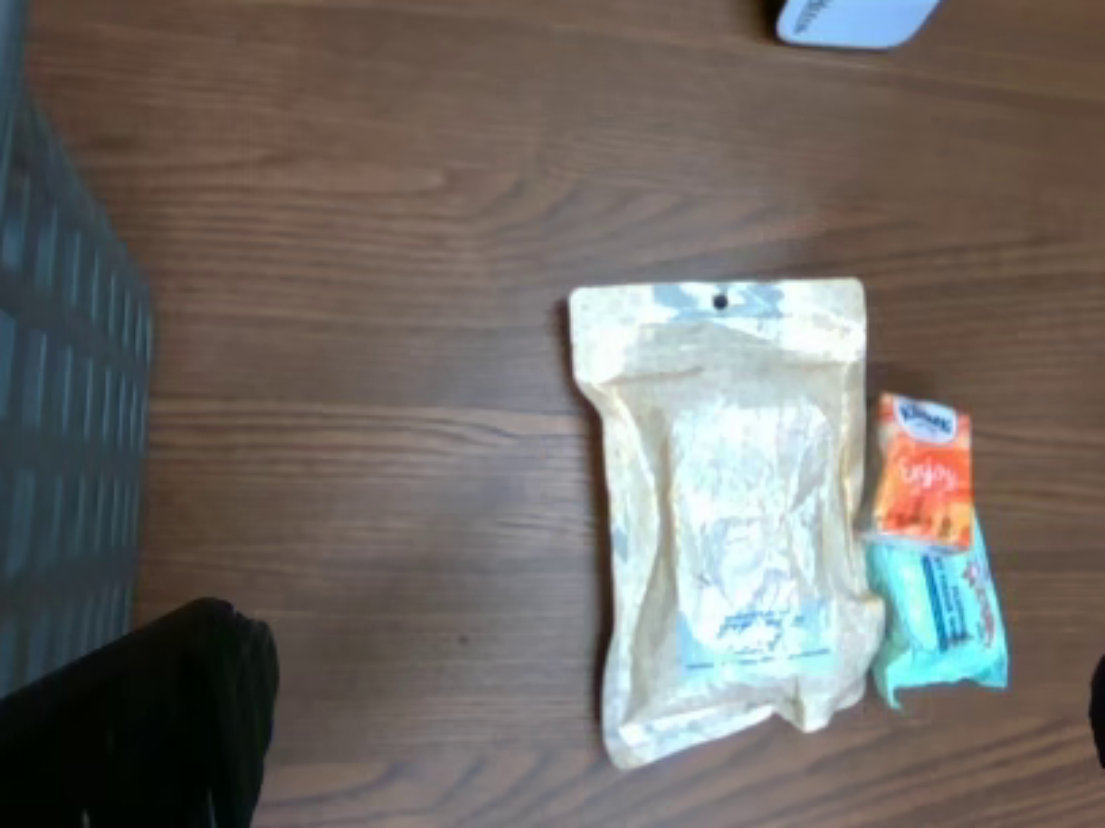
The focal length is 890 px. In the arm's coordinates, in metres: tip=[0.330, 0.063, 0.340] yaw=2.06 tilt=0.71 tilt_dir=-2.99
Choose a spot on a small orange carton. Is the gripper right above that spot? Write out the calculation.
Small orange carton: at (921, 514)
Going straight down, the gripper lands at: (473, 552)
Gap right in the picture ≈ 0.213 m
Gap up in the picture ≈ 0.020 m
Picture right, in the arm's axes = (cos(yaw), sin(yaw)) = (cos(2.06), sin(2.06)) = (-0.470, 0.883)
Picture up, in the arm's axes = (-sin(yaw), cos(yaw)) = (-0.883, -0.470)
Move = gap right × picture right + gap up × picture up = 0.213 × (-0.470, 0.883) + 0.020 × (-0.883, -0.470) = (-0.118, 0.179) m
Goal = tip + move = (0.330, 0.063) + (-0.118, 0.179) = (0.212, 0.242) m
Length of the move = √((-0.118)² + 0.179²) = 0.214 m
Lined up (within 0.02 m)? 0.214 ≥ 0.02, so no
